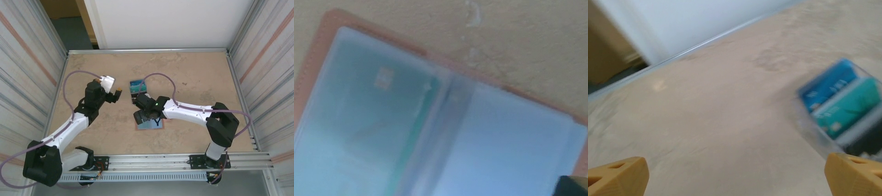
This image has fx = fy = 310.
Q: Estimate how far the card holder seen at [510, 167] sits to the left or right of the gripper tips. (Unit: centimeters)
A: Right by 5.4 centimetres.
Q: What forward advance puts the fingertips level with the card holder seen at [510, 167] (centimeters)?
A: 5.1 centimetres.
